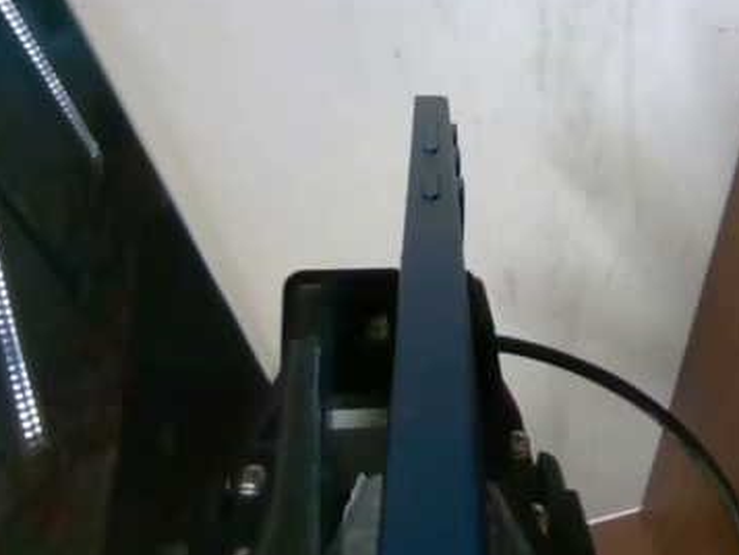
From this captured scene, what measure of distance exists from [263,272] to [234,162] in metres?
0.097

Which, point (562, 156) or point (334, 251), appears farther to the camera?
point (334, 251)

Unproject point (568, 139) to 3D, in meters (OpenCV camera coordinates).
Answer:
(0.132, -0.091, 0.430)

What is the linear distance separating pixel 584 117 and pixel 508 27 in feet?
0.285

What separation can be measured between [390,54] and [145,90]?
5.26 inches

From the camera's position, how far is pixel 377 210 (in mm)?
457

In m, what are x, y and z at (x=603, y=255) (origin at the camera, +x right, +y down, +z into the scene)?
(0.187, -0.017, 0.518)

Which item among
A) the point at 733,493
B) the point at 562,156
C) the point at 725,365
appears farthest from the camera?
the point at 733,493

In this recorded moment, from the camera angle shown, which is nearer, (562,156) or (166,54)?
(166,54)

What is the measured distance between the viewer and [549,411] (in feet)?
2.270

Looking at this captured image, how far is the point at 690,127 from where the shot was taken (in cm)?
43.3

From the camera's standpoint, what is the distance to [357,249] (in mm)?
481

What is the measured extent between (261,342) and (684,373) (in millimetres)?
413

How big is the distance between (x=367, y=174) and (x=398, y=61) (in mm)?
82

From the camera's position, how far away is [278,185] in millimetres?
432

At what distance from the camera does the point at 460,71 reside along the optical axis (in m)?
0.386

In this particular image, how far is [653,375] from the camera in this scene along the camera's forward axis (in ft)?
2.164

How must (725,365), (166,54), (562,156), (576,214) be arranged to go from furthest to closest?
(725,365) > (576,214) > (562,156) > (166,54)

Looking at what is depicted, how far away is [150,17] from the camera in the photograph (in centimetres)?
34.6

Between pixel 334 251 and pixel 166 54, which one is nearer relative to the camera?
pixel 166 54

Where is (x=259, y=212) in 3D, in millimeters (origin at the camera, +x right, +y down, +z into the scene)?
(-69, -43, 448)

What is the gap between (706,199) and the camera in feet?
1.586

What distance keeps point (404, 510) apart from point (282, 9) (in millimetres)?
326
